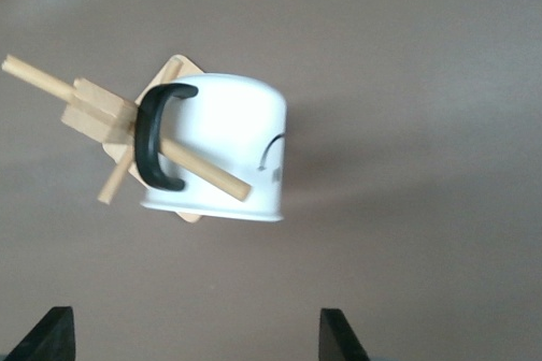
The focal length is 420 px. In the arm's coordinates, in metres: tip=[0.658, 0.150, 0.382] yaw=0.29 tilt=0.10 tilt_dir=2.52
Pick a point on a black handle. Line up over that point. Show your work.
Black handle: at (150, 115)
Where the gripper would land: (235, 217)
Gap right in the image ≈ -0.034 m
Gap up in the image ≈ 0.094 m
Image right, in the arm's axes = (cos(yaw), sin(yaw)) = (cos(0.29), sin(0.29)) = (0.958, 0.286)
Image up, in the arm's axes = (-sin(yaw), cos(yaw)) = (-0.286, 0.958)
Move = gap right * image right + gap up * image up = -0.034 * (0.958, 0.286) + 0.094 * (-0.286, 0.958) = (-0.059, 0.080) m
New position = tip + move = (0.658, 0.150) + (-0.059, 0.080) = (0.599, 0.230) m
Length of the move = sqrt((-0.059)^2 + 0.080^2) = 0.099 m
Lined up to begin with (within 0.02 m)? 0.099 >= 0.02, so no
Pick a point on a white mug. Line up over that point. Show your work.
White mug: at (231, 123)
Where the gripper would land: (235, 217)
Gap right in the image ≈ 0.010 m
Gap up in the image ≈ 0.092 m
Image right, in the arm's axes = (cos(yaw), sin(yaw)) = (cos(0.29), sin(0.29)) = (0.958, 0.286)
Image up, in the arm's axes = (-sin(yaw), cos(yaw)) = (-0.286, 0.958)
Move = gap right * image right + gap up * image up = 0.010 * (0.958, 0.286) + 0.092 * (-0.286, 0.958) = (-0.017, 0.091) m
New position = tip + move = (0.658, 0.150) + (-0.017, 0.091) = (0.641, 0.241) m
Length of the move = sqrt((-0.017)^2 + 0.091^2) = 0.093 m
Lined up to begin with (within 0.02 m)? 0.093 >= 0.02, so no
